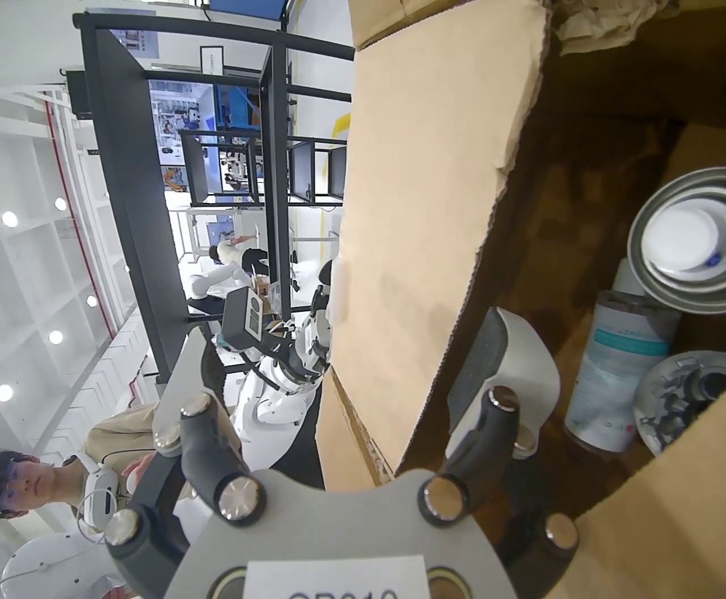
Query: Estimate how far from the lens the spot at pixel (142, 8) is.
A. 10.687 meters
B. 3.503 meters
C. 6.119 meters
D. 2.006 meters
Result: D
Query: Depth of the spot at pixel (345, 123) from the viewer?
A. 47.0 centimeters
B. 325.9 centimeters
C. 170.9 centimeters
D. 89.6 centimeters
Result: C
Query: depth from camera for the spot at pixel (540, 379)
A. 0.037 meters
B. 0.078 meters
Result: B
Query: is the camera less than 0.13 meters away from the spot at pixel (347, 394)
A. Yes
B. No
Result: B
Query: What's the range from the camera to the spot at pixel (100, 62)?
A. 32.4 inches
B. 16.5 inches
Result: B
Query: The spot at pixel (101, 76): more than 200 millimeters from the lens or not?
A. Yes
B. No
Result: A
